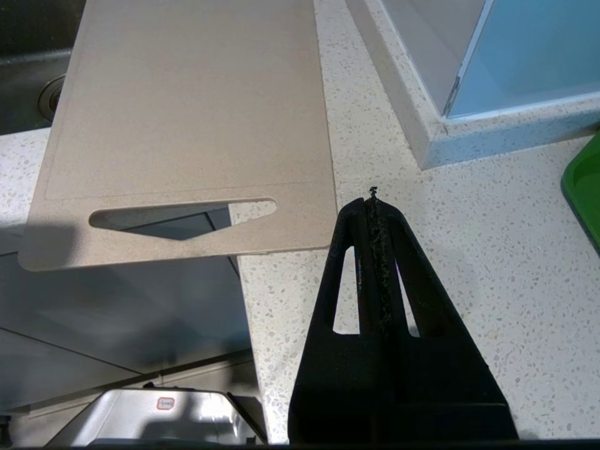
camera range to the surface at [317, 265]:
31.4 centimetres
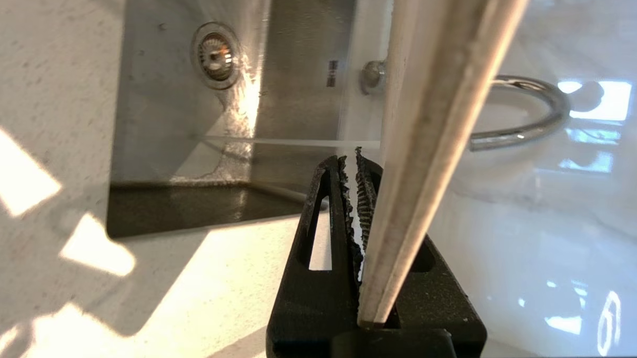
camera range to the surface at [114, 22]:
26.6 centimetres
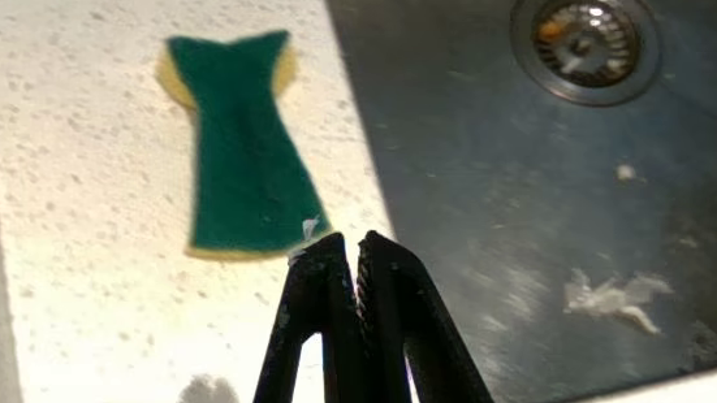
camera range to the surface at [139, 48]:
33.5 centimetres
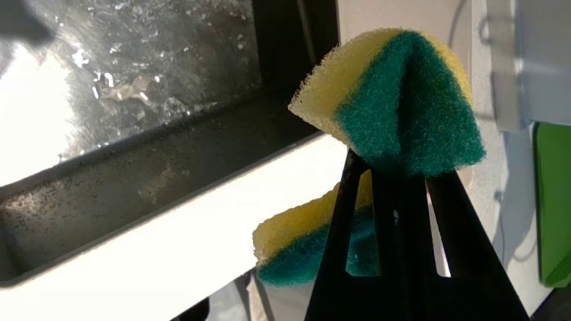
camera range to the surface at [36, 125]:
56.1 centimetres
